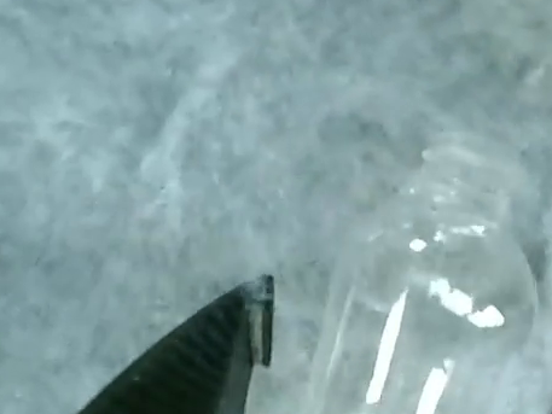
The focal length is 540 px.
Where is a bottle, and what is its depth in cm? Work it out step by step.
Pixel: (428, 322)
Endpoints: (329, 290), (527, 337)
Apparent size = sqrt((527 - 329)**2 + (337 - 290)**2) = 204 px
True size ~ 5.2 cm
Depth = focal length * true size / apparent size = 540 * 5.2 / 204 = 13.8 cm
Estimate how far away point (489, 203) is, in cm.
12.6
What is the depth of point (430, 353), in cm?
13.7
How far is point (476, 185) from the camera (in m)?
0.12
